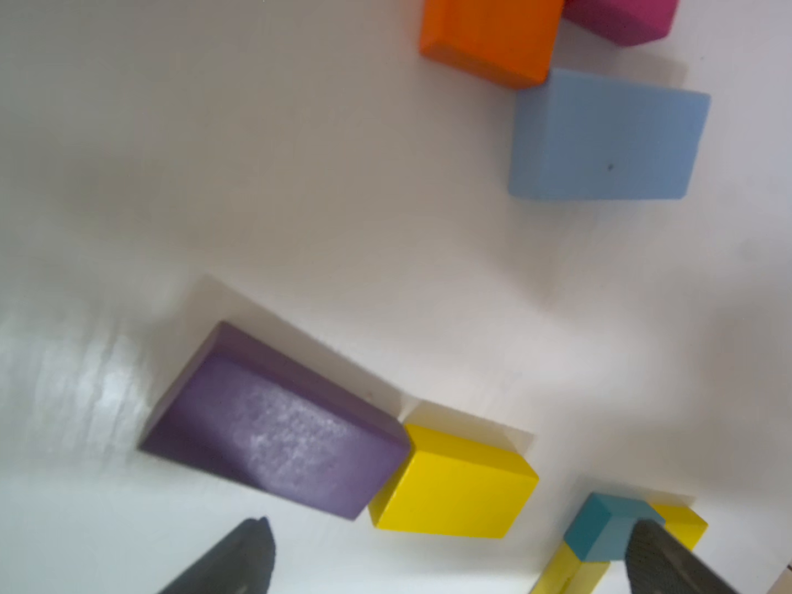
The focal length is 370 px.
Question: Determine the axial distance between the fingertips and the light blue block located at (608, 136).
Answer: Around 5.0 cm to go.

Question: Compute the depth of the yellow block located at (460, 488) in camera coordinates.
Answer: About 12.6 cm.

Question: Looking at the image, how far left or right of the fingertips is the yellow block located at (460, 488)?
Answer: 0.3 cm to the right, approximately.

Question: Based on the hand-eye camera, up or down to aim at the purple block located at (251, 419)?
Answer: Go up to aim at the purple block located at (251, 419).

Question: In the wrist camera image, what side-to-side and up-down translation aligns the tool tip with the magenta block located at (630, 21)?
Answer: Needs 4.6 cm to the right and 11.1 cm up to point at the magenta block located at (630, 21).

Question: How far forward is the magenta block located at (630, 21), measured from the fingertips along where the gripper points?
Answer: 5.5 cm.

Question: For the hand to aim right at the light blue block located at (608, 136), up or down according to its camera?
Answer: Should be up.

